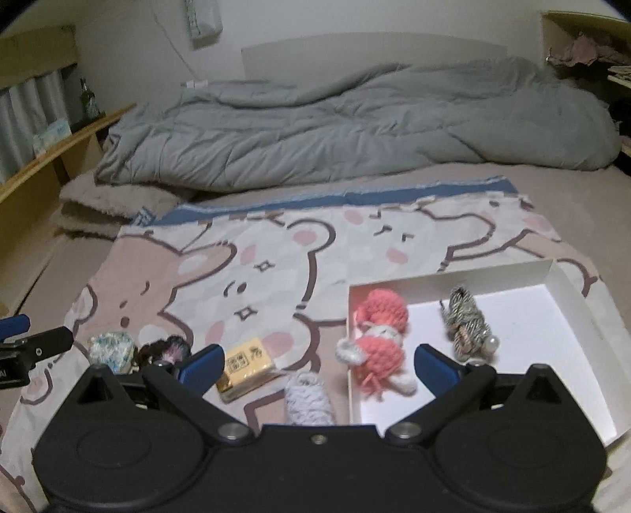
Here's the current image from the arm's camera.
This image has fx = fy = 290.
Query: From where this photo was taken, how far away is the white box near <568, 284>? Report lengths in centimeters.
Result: 29.9 cm
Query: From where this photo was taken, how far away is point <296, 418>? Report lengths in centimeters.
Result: 25.8 cm
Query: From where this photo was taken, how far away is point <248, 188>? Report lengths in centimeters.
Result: 75.3 cm
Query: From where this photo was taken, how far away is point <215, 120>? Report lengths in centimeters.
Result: 78.8 cm
